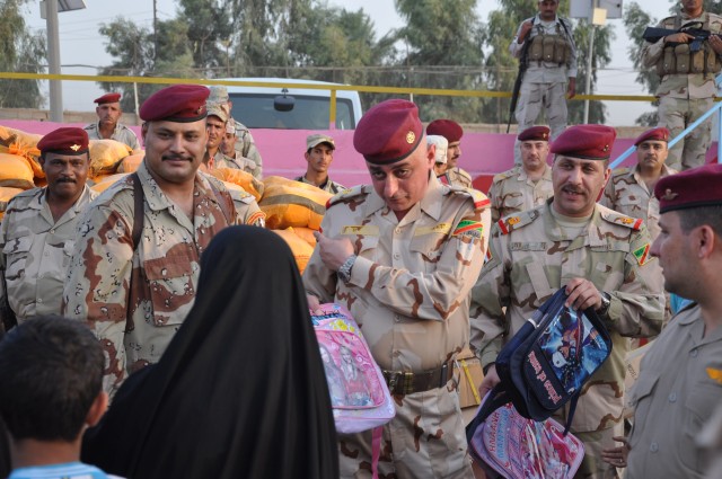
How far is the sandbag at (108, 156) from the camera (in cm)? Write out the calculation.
Opposite edges: (89, 151), (131, 151)
Actual size ≈ 32.9 cm
Size in pixels = 131 − 89 = 42 px
Focal length ≈ 920 px
Distance = focal length × actual size / size in pixels = 920 × 32.9 / 42 = 720.7 cm
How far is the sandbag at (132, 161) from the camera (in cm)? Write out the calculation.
Opposite edges: (116, 171), (143, 151)
Actual size ≈ 26.5 cm
Size in pixels = √((143 − 116)² + (171 − 151)²) = 34 px
Distance = focal length × actual size / size in pixels = 920 × 26.5 / 34 = 717.1 cm
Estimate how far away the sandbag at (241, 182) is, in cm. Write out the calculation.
Opposite edges: (211, 169), (261, 197)
Actual size ≈ 40.9 cm
Size in pixels = √((261 − 211)² + (197 − 169)²) = 57 px
Distance = focal length × actual size / size in pixels = 920 × 40.9 / 57 = 660.1 cm
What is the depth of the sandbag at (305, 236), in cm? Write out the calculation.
Opposite edges: (292, 228), (314, 246)
Actual size ≈ 19.9 cm
Size in pixels = √((314 − 292)² + (246 − 228)²) = 28 px
Distance = focal length × actual size / size in pixels = 920 × 19.9 / 28 = 653.9 cm
